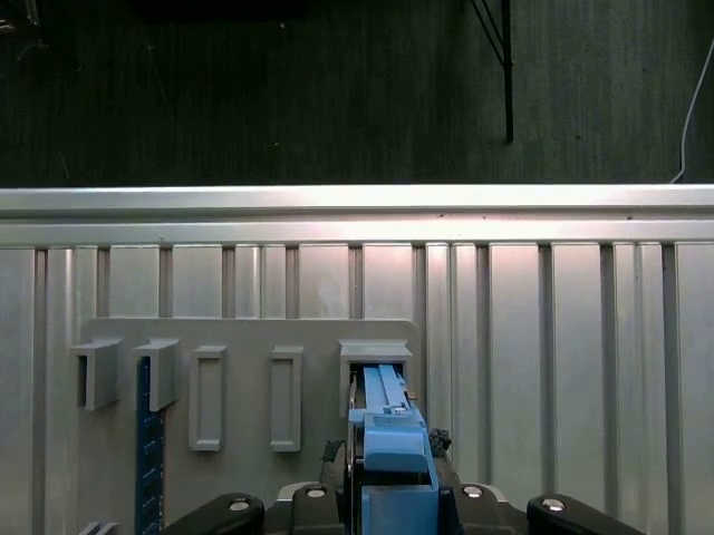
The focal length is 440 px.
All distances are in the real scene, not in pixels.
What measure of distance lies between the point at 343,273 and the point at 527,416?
0.146 metres

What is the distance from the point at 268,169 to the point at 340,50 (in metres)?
0.350

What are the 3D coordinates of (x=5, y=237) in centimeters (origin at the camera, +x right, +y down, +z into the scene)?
(-22.0, -2.2, 27.2)

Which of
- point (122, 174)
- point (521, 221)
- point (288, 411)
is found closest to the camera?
point (288, 411)

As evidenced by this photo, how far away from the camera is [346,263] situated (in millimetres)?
275

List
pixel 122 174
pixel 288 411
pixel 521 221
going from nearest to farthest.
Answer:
pixel 288 411
pixel 521 221
pixel 122 174

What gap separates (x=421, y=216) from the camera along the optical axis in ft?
0.912

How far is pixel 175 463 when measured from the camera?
10.39 inches

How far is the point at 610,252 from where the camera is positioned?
280mm

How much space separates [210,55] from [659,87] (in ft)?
3.732

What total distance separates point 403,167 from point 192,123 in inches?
21.06

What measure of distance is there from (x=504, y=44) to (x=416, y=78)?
0.223 m

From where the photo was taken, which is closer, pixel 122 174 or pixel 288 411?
pixel 288 411

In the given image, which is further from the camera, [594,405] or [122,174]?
[122,174]

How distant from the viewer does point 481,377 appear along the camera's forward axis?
27.5 cm

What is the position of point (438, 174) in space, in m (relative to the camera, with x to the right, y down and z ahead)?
(0.201, -0.242, 1.088)

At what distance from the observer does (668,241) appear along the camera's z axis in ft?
0.914

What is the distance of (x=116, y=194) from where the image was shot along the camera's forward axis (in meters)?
0.272

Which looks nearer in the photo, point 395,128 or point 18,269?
point 18,269

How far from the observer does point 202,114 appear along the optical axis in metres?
1.091

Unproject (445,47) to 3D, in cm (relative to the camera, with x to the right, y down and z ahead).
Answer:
(22.2, -56.4, 109.8)

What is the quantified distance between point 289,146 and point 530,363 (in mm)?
934

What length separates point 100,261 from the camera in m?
0.276
